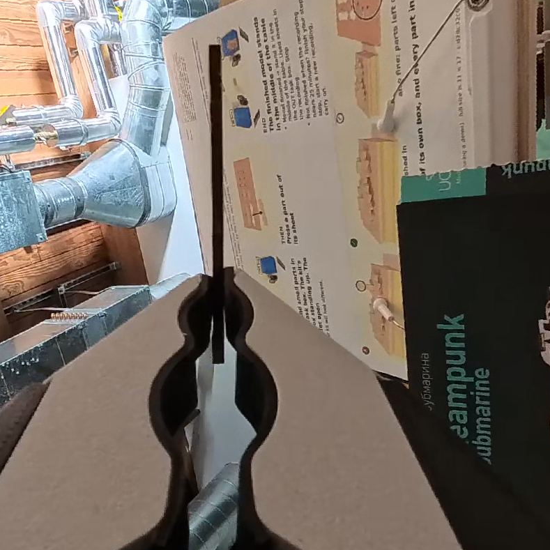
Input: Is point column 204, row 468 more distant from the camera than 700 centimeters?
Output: Nope
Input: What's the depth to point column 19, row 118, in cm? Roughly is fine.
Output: 259 centimeters or so.
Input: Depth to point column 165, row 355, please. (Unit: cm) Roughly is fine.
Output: Roughly 10 centimeters.
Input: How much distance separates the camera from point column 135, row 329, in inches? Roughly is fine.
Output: Point column 135, row 329 sits about 4 inches away.
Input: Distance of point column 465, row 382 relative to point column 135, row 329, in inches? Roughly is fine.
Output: About 9 inches, straight-line.
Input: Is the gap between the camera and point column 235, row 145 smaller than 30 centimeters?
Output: Nope
